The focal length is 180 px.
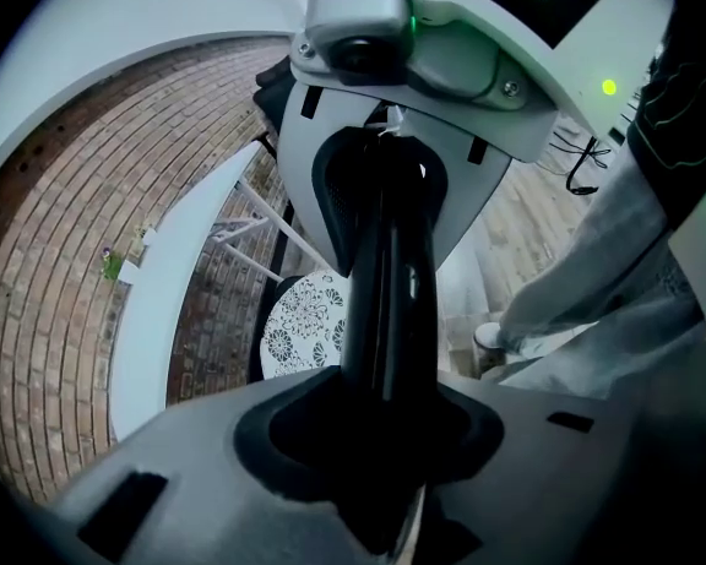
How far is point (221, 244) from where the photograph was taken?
768 millimetres

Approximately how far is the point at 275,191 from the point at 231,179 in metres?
1.113

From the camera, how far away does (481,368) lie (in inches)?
24.69

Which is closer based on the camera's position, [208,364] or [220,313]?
[208,364]

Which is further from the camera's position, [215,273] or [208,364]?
[215,273]

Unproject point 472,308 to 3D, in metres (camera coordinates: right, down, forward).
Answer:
(0.531, 0.119, 0.729)

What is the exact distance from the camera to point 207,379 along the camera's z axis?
2.217ft

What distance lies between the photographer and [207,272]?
77.8 cm

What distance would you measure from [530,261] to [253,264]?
1401 millimetres

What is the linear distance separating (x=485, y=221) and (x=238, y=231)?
1.234 m

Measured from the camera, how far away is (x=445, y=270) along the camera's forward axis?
0.831m

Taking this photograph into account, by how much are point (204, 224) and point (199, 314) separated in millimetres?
693

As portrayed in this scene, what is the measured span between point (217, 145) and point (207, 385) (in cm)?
125.4

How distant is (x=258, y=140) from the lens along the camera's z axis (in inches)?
34.92

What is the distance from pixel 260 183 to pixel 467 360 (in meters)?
1.569

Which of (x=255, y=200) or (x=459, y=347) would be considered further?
(x=459, y=347)

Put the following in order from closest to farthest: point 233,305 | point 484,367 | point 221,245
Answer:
point 484,367
point 221,245
point 233,305

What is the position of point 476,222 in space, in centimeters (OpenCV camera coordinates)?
(67.8, -33.1, 86.7)

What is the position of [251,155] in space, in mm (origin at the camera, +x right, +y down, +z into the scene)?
(-246, -301, 358)

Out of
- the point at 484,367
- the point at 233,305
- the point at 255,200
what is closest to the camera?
the point at 255,200

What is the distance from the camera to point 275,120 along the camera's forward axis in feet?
3.492

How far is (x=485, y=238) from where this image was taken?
2.686 feet

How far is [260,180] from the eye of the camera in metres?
1.110
